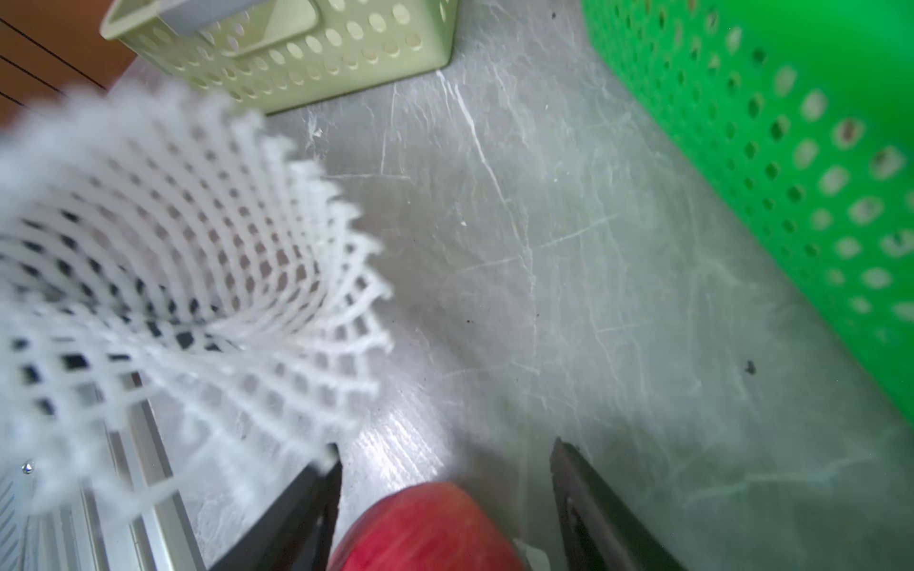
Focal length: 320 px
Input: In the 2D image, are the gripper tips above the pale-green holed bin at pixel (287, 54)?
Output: no
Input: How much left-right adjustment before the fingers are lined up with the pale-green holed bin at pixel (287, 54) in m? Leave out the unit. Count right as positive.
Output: -0.101
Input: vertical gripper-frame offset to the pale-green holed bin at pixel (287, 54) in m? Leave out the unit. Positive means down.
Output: -0.115
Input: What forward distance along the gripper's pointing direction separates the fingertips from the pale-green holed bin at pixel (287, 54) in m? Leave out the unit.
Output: 0.170
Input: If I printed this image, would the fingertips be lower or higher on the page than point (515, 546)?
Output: higher
